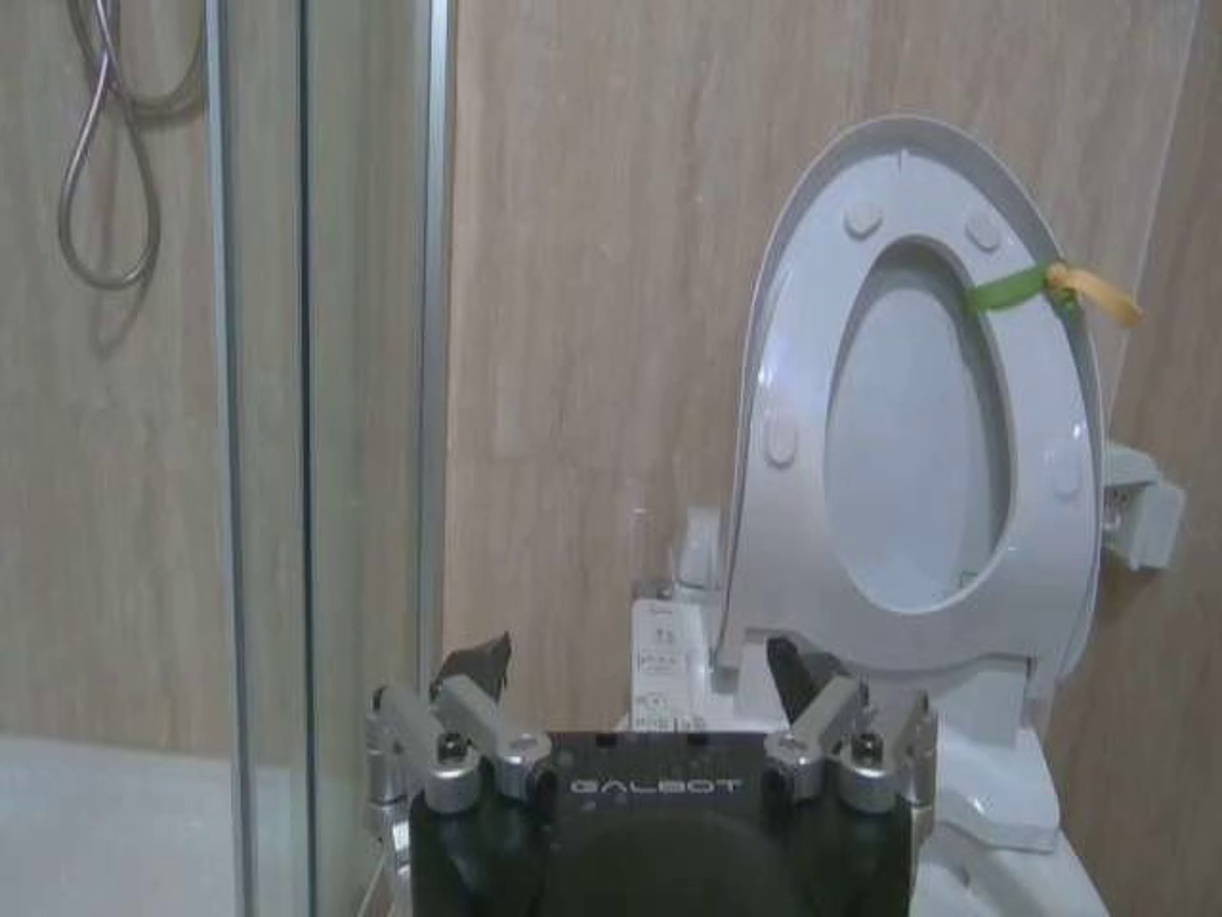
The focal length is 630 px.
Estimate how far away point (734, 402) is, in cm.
99.5
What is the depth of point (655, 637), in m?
0.753
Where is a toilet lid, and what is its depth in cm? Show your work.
Location: (913, 516)
Endpoints: (743, 385), (1099, 417)
Size in pixels = √((1099 − 743)² + (417 − 385)²) = 357 px
Physical size ≈ 37.7 cm
Distance from the camera = focal length × physical size ÷ size in pixels = 630 × 37.7 ÷ 357 = 66.5 cm
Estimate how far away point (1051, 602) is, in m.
0.660
